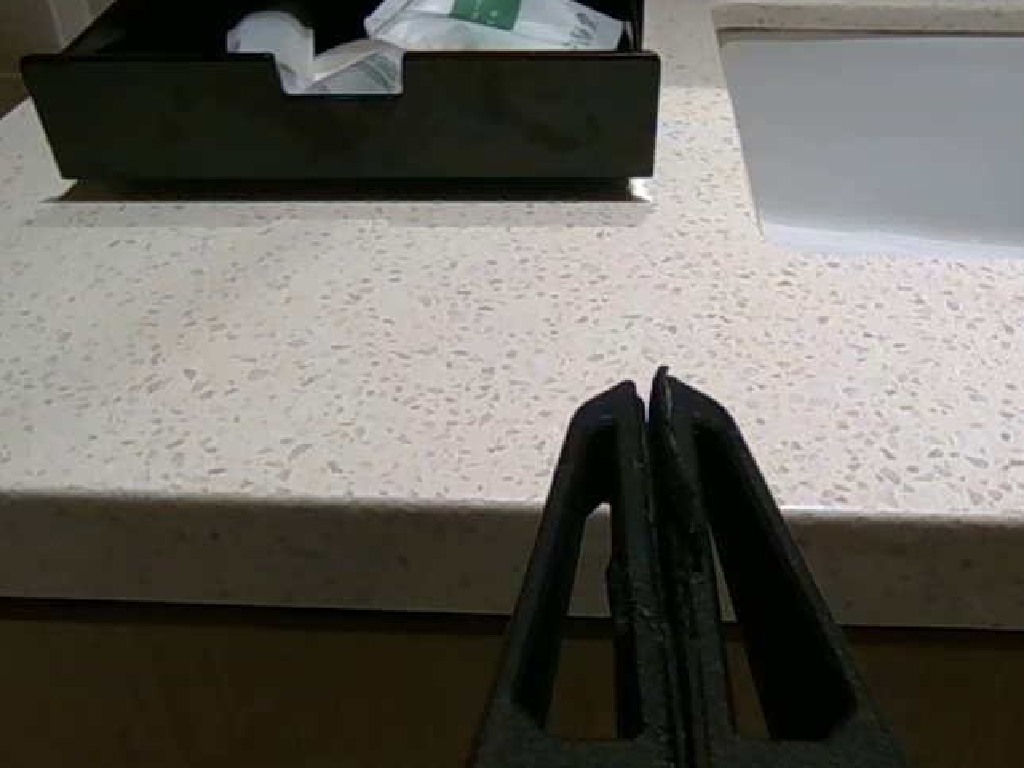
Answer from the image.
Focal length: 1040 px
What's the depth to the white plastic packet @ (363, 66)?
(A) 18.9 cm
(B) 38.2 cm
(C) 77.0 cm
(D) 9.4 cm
B
